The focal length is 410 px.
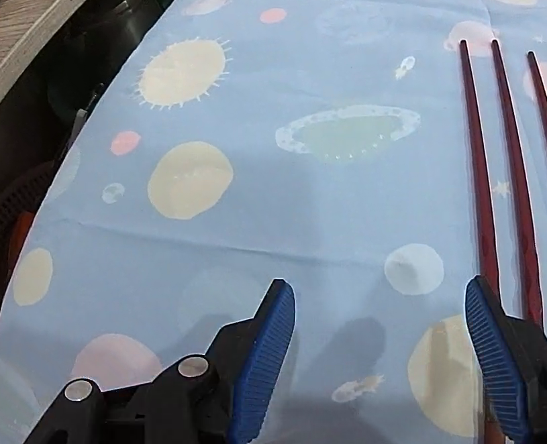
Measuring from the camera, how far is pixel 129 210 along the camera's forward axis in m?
0.211

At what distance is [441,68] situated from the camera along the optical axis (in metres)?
0.217

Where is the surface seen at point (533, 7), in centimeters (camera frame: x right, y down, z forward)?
(18.7, -16.1, 23.2)

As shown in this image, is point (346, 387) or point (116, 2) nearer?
point (346, 387)

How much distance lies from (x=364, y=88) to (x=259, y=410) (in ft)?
0.612

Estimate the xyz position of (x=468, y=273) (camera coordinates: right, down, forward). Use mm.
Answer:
(80, 23, 157)

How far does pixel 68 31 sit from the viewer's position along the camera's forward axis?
0.477m

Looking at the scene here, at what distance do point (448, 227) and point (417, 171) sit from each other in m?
0.033

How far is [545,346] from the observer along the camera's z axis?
0.073m

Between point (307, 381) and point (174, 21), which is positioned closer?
point (307, 381)

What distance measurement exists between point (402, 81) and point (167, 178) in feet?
0.466

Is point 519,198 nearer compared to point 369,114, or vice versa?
point 519,198

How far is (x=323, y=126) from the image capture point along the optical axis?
0.212 meters

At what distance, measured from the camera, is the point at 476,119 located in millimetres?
192

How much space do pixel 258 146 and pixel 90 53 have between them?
41.5 centimetres

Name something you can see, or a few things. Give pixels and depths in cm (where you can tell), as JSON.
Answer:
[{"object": "wooden counter", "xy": [7, 25]}, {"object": "blue spotted tablecloth", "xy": [309, 64], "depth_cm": 23.9}]

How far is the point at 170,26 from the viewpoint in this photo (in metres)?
0.296

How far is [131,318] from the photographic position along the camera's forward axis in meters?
0.181
